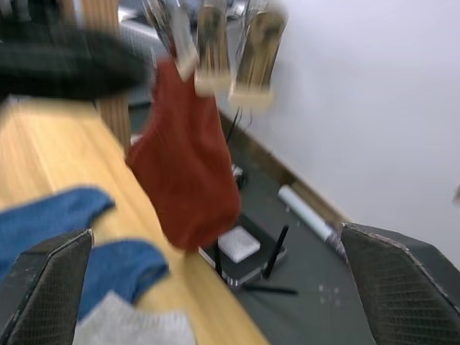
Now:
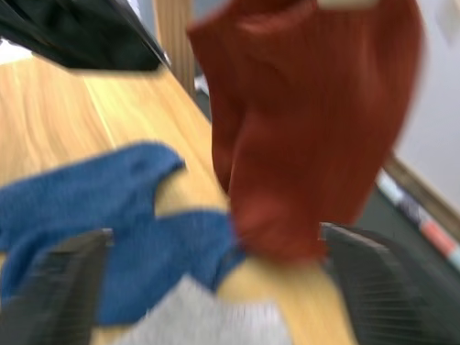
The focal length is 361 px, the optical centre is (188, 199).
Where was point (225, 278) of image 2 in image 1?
[144, 293]
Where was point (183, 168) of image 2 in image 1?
[113, 207]
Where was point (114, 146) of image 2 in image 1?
[54, 190]
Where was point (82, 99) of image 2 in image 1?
[27, 151]
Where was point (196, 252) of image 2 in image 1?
[120, 274]
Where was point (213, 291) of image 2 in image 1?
[133, 304]
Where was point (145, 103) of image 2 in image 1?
[84, 153]
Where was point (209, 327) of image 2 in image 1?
[128, 332]
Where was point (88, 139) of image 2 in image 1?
[31, 185]
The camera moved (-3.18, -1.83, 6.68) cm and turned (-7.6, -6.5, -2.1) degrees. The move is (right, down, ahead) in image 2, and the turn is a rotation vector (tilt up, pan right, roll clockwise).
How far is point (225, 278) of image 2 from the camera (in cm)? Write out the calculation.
Same point in image 1: (144, 293)
Lens distortion: small
Without the rotation = (144, 293) rotated by (7.6, 6.5, 2.1) degrees = (183, 242)
Parallax in x = 183 - 225 = -42 px
Pixels from centre = 183 - 188 = -5 px
Depth = (focal length * move right - pixels from centre * move ahead) / parallax = (361 * (-3.18) - (-5) * 6.68) / (-42) = (-1147.98 - (-33.4)) / (-42) = -1114.58 / (-42) = 26.5 cm
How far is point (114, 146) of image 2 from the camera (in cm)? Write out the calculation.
Same point in image 1: (54, 190)
Lens distortion: small
Without the rotation = (54, 190) rotated by (7.6, 6.5, 2.1) degrees = (99, 139)
Parallax in x = 99 - 114 = -15 px
Pixels from centre = 99 - 188 = -89 px
Depth = (focal length * move right - pixels from centre * move ahead) / parallax = (361 * (-3.18) - (-89) * 6.68) / (-15) = (-1147.98 - (-594.52)) / (-15) = -553.46 / (-15) = 36.9 cm
